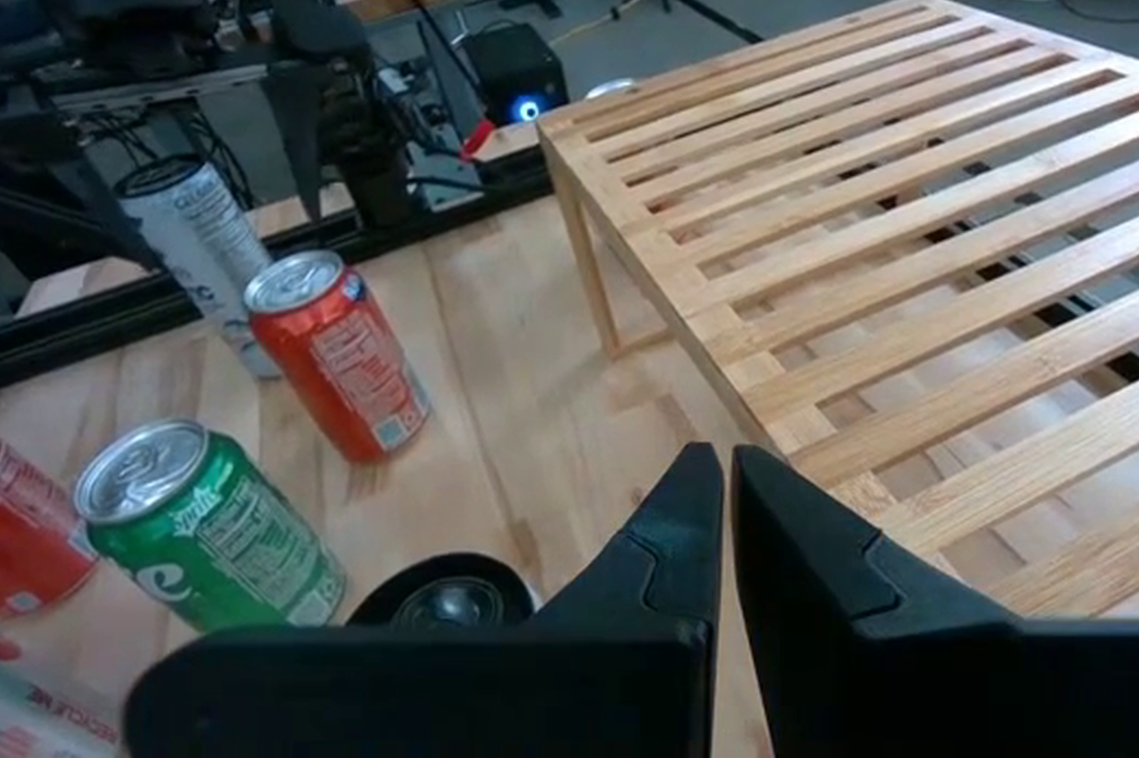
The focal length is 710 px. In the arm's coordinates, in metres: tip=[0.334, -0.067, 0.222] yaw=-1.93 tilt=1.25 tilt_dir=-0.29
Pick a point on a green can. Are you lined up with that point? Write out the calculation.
Green can: at (199, 528)
Where the gripper would land if lowered vertically: (775, 675)
Offset right in the image ≈ -0.230 m
Offset up in the image ≈ 0.105 m
Image right, in the arm's axes = (cos(yaw), sin(yaw)) = (cos(-1.93), sin(-1.93)) = (-0.352, -0.936)
Image up, in the arm's axes = (-sin(yaw), cos(yaw)) = (0.936, -0.352)
Move = offset right · image right + offset up · image up = -0.230 · (-0.352, -0.936) + 0.105 · (0.936, -0.352) = (0.179, 0.178) m
New position = tip + move = (0.334, -0.067) + (0.179, 0.178) = (0.513, 0.111) m
Distance to move = √(0.179² + 0.178²) = 0.252 m
Lined up (within 0.02 m)? 0.252 ≥ 0.02, so no
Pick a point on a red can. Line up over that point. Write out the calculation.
Red can: at (319, 325)
Where the gripper would land if lowered vertically: (775, 675)
Offset right in the image ≈ -0.226 m
Offset up in the image ≈ 0.232 m
Image right, in the arm's axes = (cos(yaw), sin(yaw)) = (cos(-1.93), sin(-1.93)) = (-0.352, -0.936)
Image up, in the arm's axes = (-sin(yaw), cos(yaw)) = (0.936, -0.352)
Move = offset right · image right + offset up · image up = -0.226 · (-0.352, -0.936) + 0.232 · (0.936, -0.352) = (0.297, 0.130) m
New position = tip + move = (0.334, -0.067) + (0.297, 0.130) = (0.631, 0.063) m
Distance to move = √(0.297² + 0.130²) = 0.324 m
Lined up before moving (within 0.02 m)? 0.324 ≥ 0.02, so no
